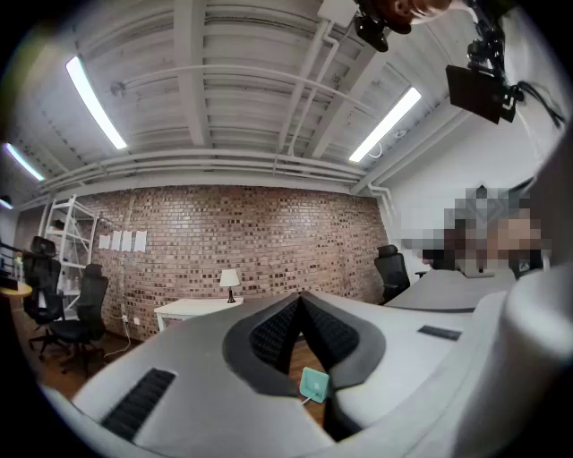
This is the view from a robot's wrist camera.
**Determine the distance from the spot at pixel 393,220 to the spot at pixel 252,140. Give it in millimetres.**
2892 mm

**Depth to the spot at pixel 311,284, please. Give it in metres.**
1.816 m

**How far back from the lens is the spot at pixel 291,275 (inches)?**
69.7 in

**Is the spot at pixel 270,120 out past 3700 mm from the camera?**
No

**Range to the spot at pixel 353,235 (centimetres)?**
231.2 cm

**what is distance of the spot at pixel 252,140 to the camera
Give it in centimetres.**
177.2 cm

